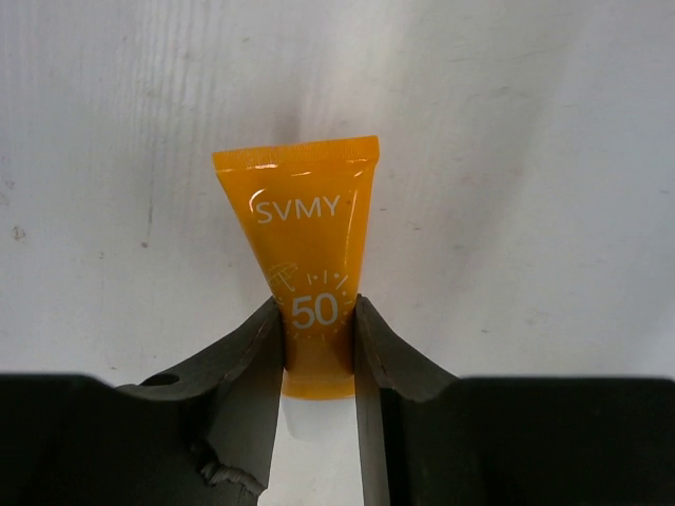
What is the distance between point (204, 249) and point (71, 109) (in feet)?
0.232

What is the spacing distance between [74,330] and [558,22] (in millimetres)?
239

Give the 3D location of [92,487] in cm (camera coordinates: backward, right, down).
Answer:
(-3.8, -2.3, 2.1)

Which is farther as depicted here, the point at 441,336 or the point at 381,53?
the point at 441,336

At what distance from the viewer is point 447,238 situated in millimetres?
185

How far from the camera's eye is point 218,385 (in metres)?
0.071

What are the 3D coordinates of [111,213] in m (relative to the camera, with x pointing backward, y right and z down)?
(-0.167, -0.093, -0.019)

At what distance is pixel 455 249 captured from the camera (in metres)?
0.187

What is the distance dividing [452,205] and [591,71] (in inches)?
2.88

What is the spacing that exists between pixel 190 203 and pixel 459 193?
0.369 feet

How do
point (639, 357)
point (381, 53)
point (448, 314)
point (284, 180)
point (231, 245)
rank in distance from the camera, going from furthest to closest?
point (639, 357)
point (448, 314)
point (231, 245)
point (381, 53)
point (284, 180)

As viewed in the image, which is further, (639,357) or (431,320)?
(639,357)

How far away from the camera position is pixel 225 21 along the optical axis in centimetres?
14.4

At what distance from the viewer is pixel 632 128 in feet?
0.561

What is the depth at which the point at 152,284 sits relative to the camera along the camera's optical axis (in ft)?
0.595

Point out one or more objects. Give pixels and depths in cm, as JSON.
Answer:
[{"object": "orange squeeze tube", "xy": [307, 233], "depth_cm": 11.9}]

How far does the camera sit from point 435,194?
176 millimetres

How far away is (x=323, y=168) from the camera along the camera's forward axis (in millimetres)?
113
